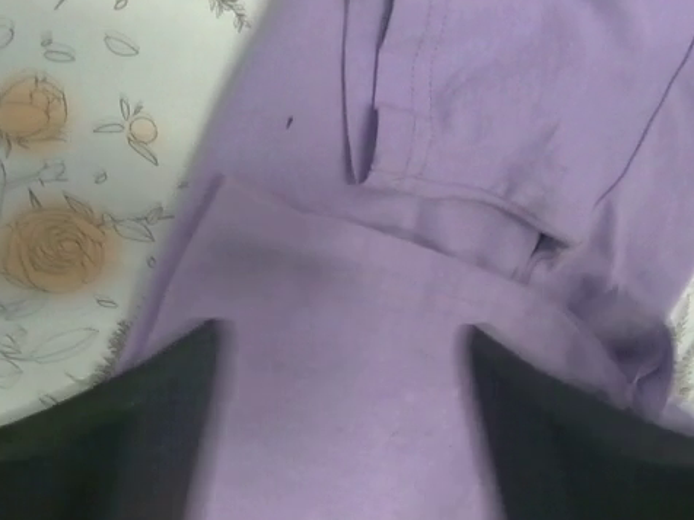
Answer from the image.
Prompt: How do the surface at column 145, row 468 and the surface at column 489, row 83 compare, which is closer to the camera?
Response: The surface at column 145, row 468

Prompt: Out of the surface at column 142, row 197 and the surface at column 462, row 219, which one is the farther away?
Response: The surface at column 462, row 219

Prompt: How much distance separates the camera from the surface at column 650, row 153?
Response: 24.8 cm

Prompt: How long would a straight line from the surface at column 190, row 12 to the surface at column 433, row 328 be?
Response: 14.3 cm

Prompt: Compute the depth of the surface at column 190, row 12 in camera coordinates.
Response: 16.4 cm

Prompt: depth from camera for the surface at column 433, row 328
Response: 23.0 cm

